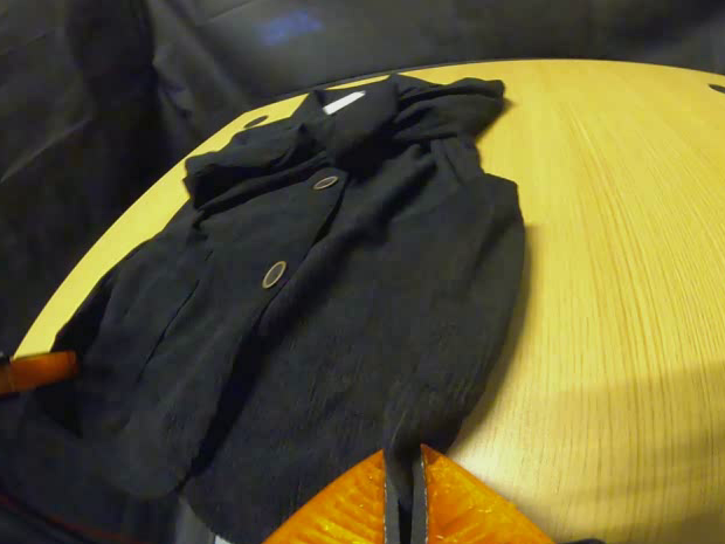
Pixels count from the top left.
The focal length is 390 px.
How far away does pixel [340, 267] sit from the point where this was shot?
23.5 centimetres.
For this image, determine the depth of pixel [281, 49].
81.4 centimetres.
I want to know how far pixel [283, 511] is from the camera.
13.1 centimetres.
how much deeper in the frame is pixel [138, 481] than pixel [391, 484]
5.0 centimetres.
